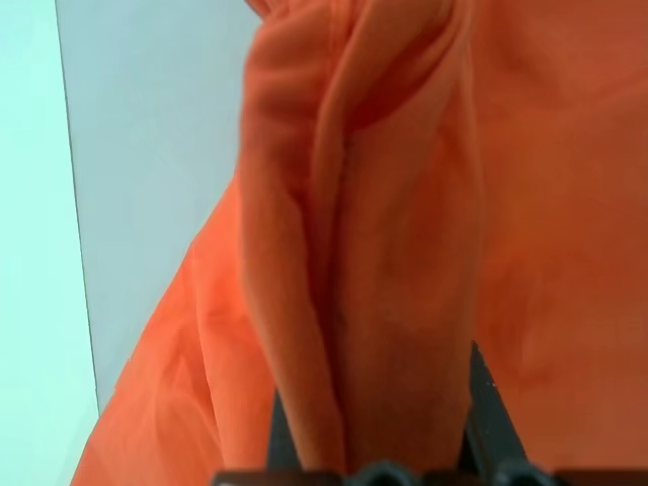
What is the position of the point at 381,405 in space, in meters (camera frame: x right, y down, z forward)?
(0.011, 0.032, 0.079)

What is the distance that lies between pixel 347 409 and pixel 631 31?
0.165m

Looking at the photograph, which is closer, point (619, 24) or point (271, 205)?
point (271, 205)

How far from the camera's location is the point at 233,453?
4.39 inches

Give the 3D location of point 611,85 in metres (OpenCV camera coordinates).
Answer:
(0.108, -0.059, 0.148)

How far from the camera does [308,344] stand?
0.260 ft

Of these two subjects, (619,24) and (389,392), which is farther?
(619,24)

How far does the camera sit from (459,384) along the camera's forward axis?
0.252 feet

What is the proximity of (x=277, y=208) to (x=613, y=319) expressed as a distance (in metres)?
0.133

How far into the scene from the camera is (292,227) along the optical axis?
8.4 cm

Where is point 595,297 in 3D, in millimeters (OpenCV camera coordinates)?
(100, 20, 145)

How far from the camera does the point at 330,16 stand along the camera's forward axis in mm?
77

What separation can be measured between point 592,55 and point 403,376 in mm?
147

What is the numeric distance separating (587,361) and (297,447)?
0.400ft

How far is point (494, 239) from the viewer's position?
5.53 inches

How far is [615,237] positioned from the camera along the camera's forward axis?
14.6cm

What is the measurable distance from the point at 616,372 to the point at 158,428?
167mm

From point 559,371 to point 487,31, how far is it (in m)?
0.127

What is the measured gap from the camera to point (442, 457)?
0.250ft

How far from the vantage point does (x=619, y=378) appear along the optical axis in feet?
0.452

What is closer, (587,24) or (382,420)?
(382,420)
